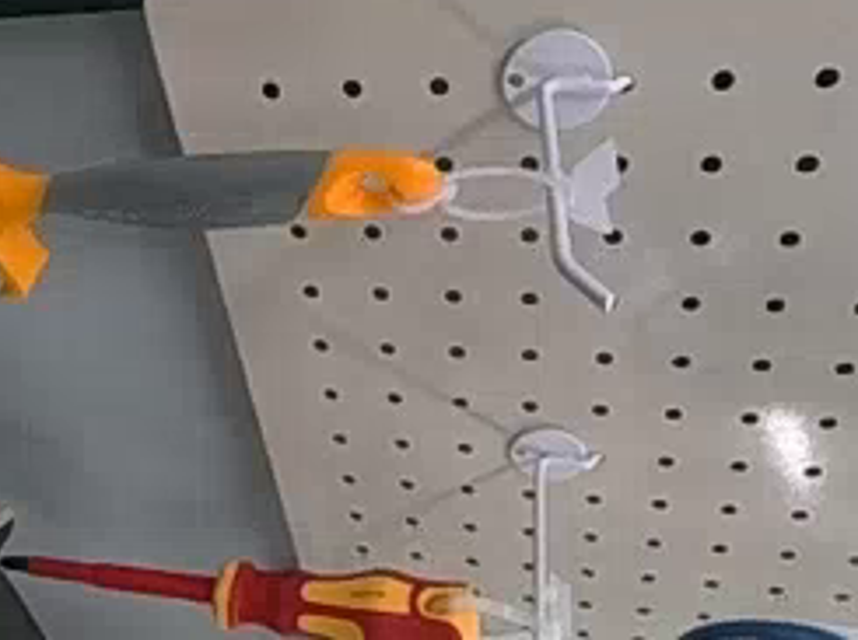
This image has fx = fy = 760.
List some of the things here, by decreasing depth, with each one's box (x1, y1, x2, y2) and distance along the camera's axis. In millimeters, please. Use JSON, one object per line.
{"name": "white metal hook", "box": [508, 427, 602, 640], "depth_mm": 328}
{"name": "white metal hook", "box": [536, 77, 630, 311], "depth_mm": 182}

